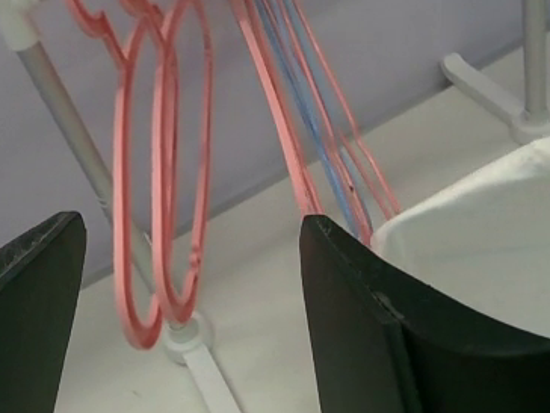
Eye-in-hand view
### Say the depth of the point at (254, 300). Roughly is fine. Use a full sentence.
The distance between the lens and the point at (254, 300) is 29 inches.

### Tell me if the point at (304, 336) is farther away than the point at (472, 335).
yes

### For the point at (20, 360) and the point at (423, 344), whose distance to the camera is larger? Use a full sentence.
Between the point at (20, 360) and the point at (423, 344), the object deeper in the scene is the point at (20, 360).

### Based on this photo, what's the distance between the point at (423, 344) and the point at (254, 300)? Roughly is fine. Use a full sentence.
The straight-line distance between the point at (423, 344) and the point at (254, 300) is 27 inches.

### What's the z-distance of the point at (5, 18) from the camera? Roughly is fine. Use a full sentence.
By my estimate, the point at (5, 18) is 15 inches from the camera.

### What depth would a depth sensor at the camera report for the point at (23, 306)? Roughly is fine. Use a full sentence.
The estimated depth of the point at (23, 306) from the camera is 4 inches.

### If I drew a straight line from the point at (20, 360) to the point at (304, 336), how long would it be? Roughly is fine. Use a full sentence.
Taking depth into account, the point at (20, 360) and the point at (304, 336) are 24 inches apart.

